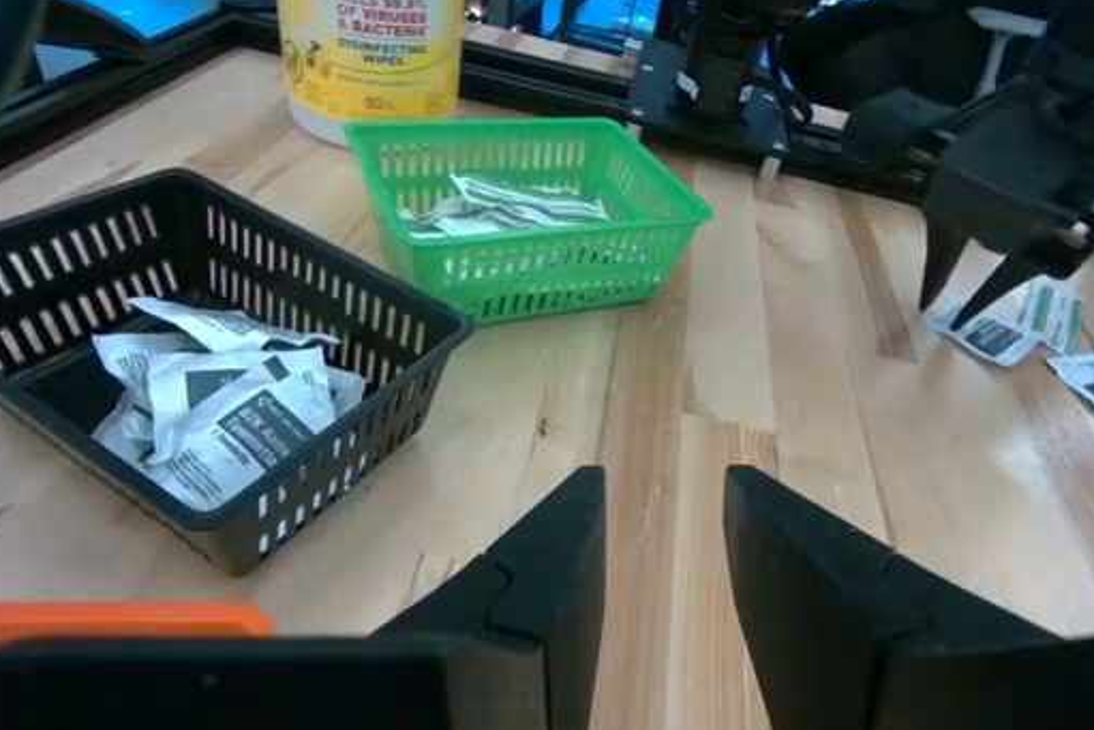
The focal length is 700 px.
Prompt: If an object at the centre and the black bin at 28,285 were listed from right to left, would the black bin at 28,285 be listed before or after the centre object?
Response: after

Prompt: Where should a text box go to avoid covering the small white packet at 994,341, right or left?
Response: left

Prompt: Is the strip of image to the left of the small white packet at 994,341 narrower than the strip to its right?
Response: no

